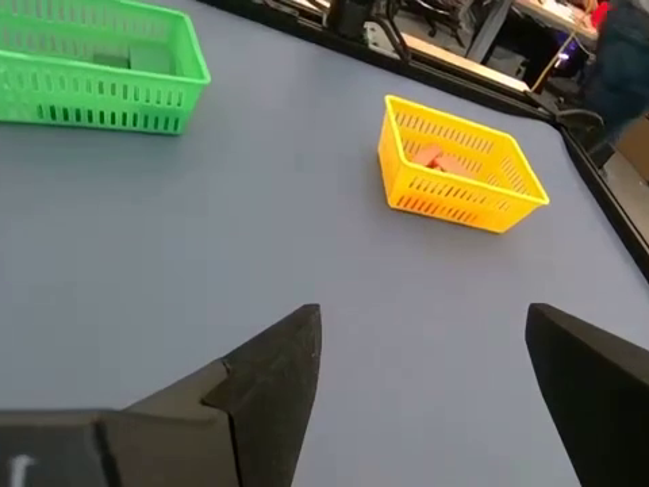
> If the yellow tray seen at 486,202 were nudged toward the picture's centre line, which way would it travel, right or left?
left
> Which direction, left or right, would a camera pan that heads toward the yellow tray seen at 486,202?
right
